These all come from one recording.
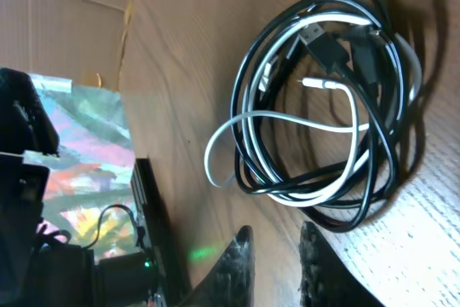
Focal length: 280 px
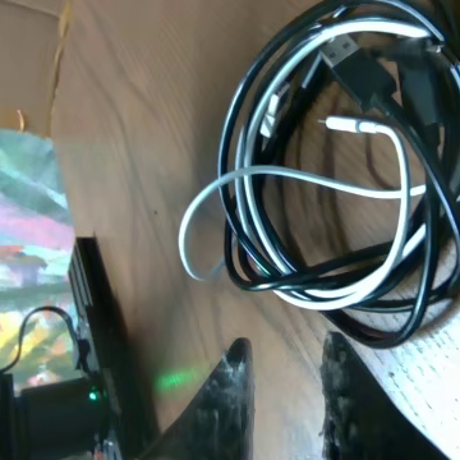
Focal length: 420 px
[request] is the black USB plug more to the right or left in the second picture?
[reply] right
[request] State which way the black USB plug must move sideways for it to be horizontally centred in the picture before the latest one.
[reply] left
